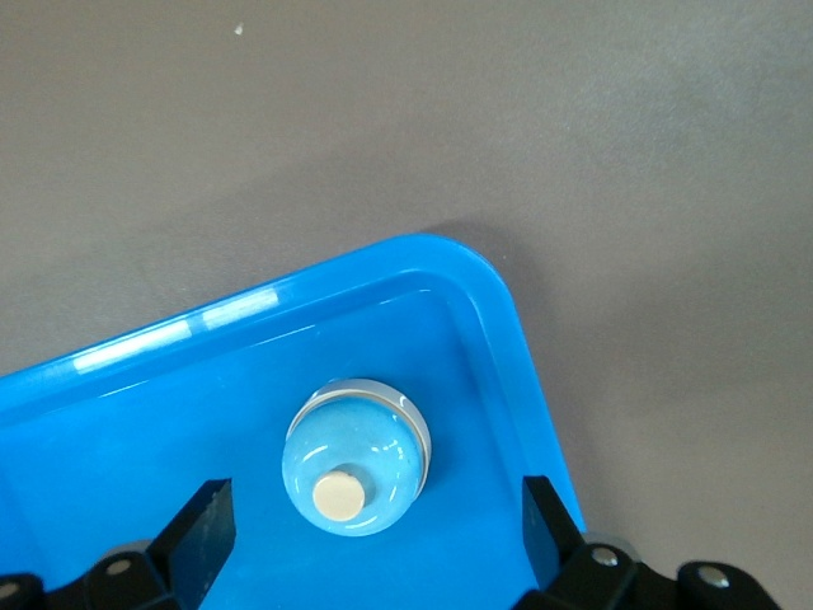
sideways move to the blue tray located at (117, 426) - 5 inches to the left
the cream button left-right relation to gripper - Left
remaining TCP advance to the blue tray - 3 inches
